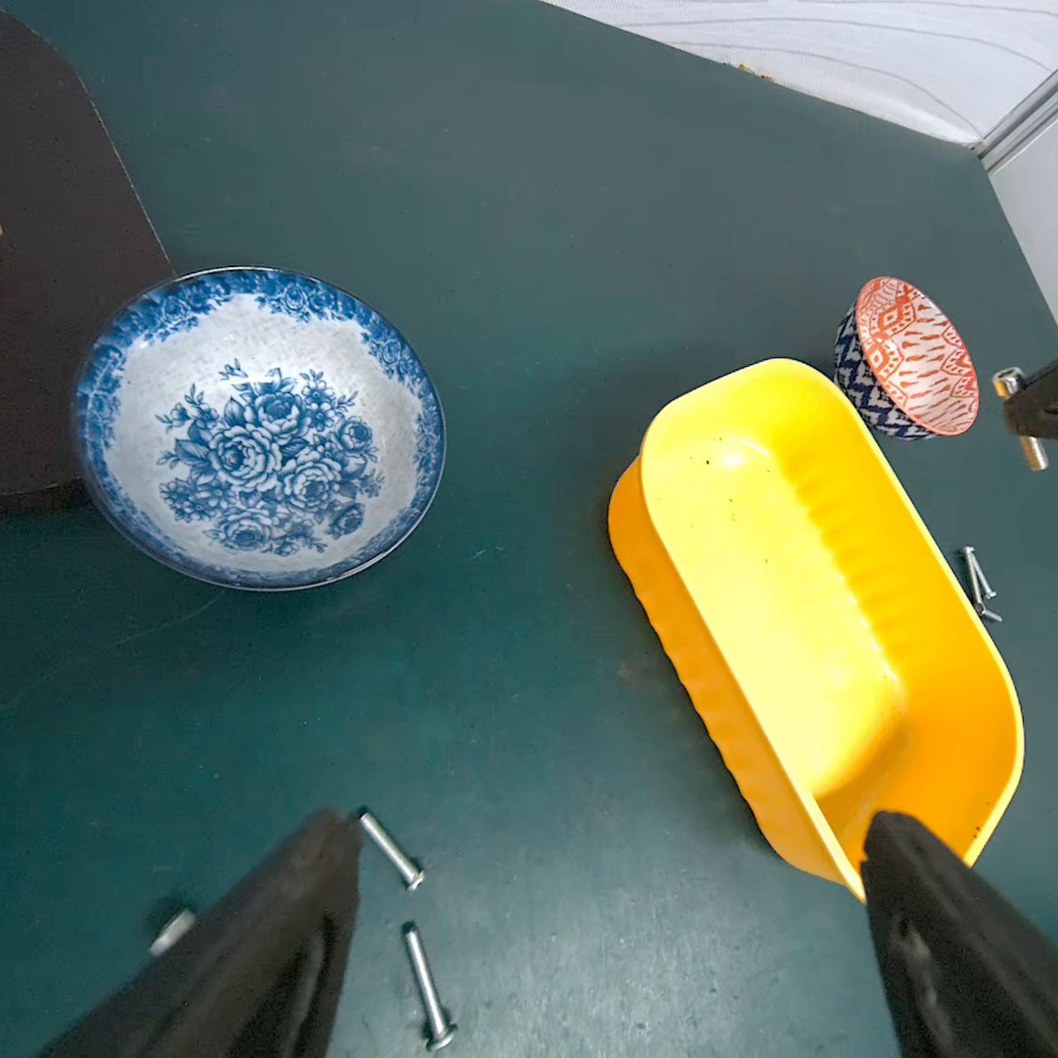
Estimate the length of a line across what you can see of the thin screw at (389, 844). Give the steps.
True span ≈ 3.5 cm
Opposite edges: (362, 807), (419, 884)
Apparent span = √((419 - 362)² + (884 - 807)²) = 96 px
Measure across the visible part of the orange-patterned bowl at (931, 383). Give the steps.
True span ≈ 11.2 cm
Opposite edges: (855, 302), (957, 435)
Apparent span = √((957 - 855)² + (435 - 302)²) = 168 px
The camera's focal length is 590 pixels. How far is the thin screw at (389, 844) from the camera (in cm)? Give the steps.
Distance = focal length · true span / apparent span = 590 · 3.5 / 96 = 21.5 cm
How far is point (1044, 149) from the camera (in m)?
0.677
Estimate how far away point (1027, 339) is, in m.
0.609
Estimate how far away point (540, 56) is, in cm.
41.7
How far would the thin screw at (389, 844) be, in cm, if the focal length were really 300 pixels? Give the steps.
Distance = focal length · true span / apparent span = 300 · 3.5 / 96 = 10.9 cm
